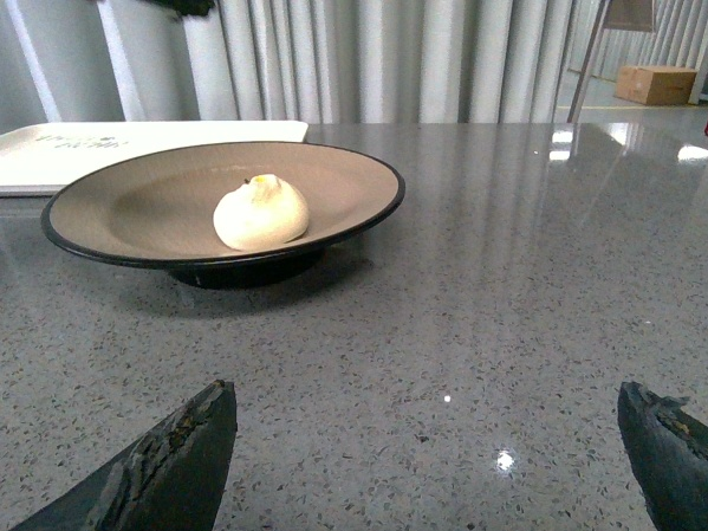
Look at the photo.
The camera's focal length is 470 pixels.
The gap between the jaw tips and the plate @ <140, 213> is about 302 mm.
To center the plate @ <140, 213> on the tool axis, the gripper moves 178 mm left and 50 mm down.
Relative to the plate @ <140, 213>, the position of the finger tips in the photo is lower.
